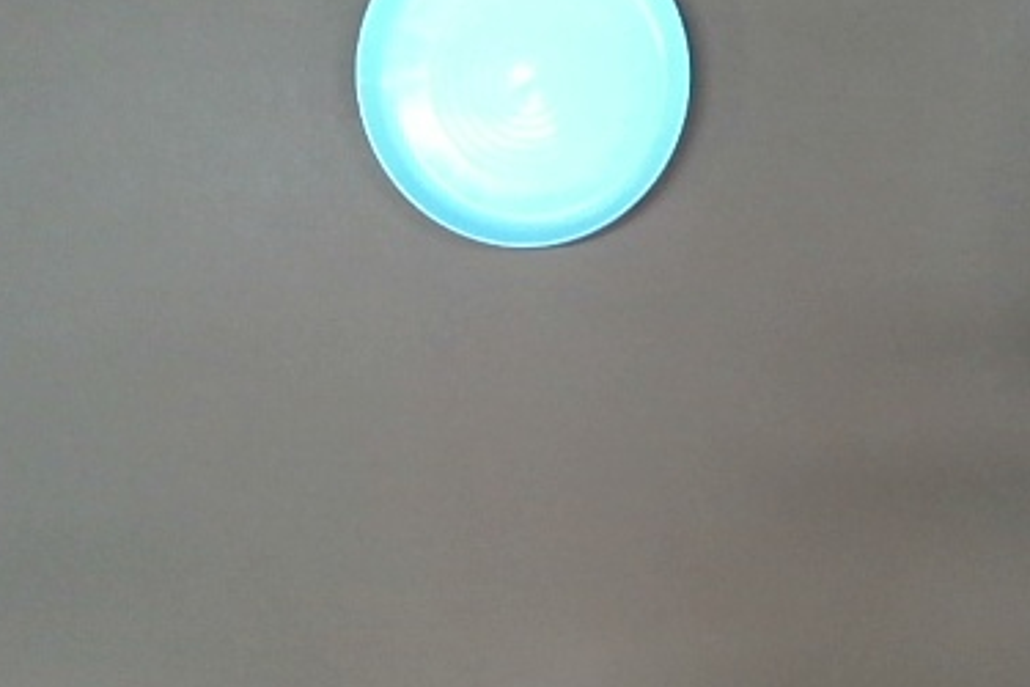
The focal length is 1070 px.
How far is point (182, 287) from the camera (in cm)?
63.1
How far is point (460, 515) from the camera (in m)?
0.649
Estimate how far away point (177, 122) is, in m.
0.614
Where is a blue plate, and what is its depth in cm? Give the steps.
Location: (528, 70)
Opposite edges: (355, 74), (690, 74)
Span in the image = 690 - 355 = 335 px
True span ≈ 18.5 cm
Distance from the camera = focal length × true span / span in the image = 1070 × 18.5 / 335 = 59.1 cm
